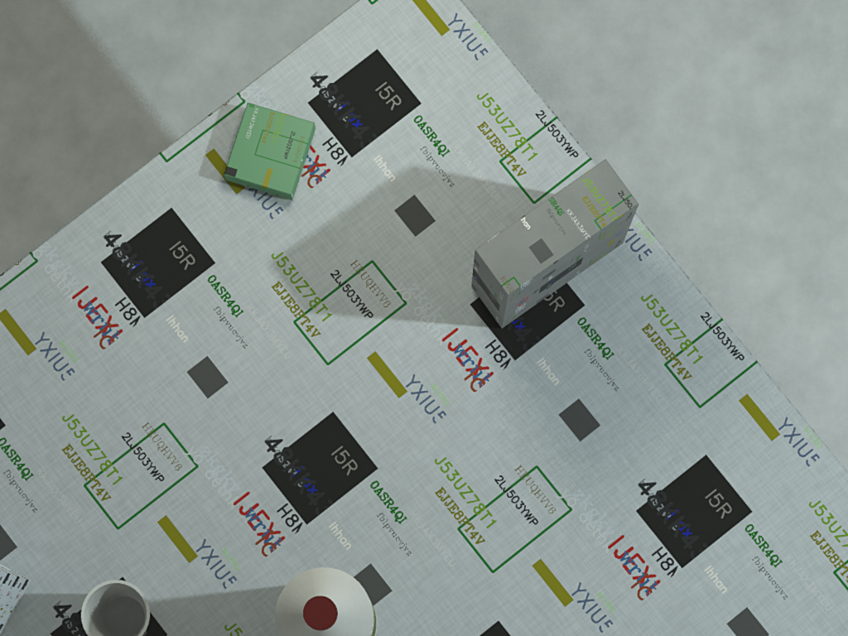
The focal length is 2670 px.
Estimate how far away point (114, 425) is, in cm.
266.3
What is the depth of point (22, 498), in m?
2.652
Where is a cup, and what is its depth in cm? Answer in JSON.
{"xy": [115, 610], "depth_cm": 263.2}
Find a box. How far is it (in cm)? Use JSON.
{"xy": [553, 243], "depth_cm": 247.6}
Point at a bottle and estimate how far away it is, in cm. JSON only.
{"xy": [325, 605], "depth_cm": 232.7}
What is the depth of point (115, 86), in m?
3.362
